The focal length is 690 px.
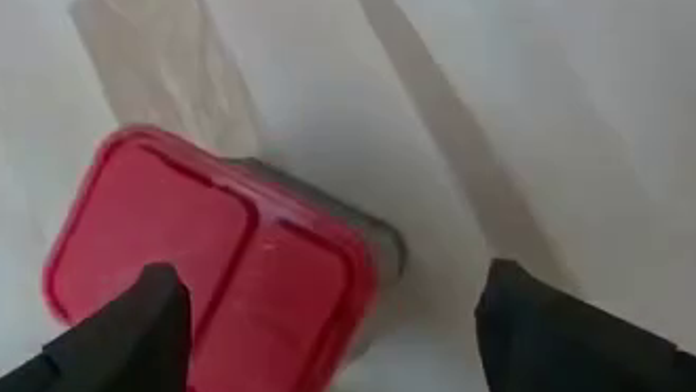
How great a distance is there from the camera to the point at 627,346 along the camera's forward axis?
0.079m

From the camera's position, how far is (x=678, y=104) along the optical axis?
20.6cm

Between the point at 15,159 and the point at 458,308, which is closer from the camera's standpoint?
the point at 458,308

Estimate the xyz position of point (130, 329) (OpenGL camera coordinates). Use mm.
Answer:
(-25, -15, -78)

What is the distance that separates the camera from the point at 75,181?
234 millimetres

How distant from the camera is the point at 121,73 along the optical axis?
0.764ft

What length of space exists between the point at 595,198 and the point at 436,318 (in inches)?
2.29

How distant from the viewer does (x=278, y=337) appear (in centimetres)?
14.6

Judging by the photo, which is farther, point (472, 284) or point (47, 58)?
point (47, 58)

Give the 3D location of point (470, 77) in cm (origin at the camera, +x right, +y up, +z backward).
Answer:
(3.7, 3.6, -21.5)

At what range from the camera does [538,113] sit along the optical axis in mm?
211

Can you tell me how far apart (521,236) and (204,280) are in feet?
0.339

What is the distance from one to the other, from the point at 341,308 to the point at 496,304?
0.050m

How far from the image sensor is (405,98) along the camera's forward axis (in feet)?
0.713

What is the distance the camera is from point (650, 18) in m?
0.208

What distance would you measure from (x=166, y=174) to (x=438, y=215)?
0.094 meters
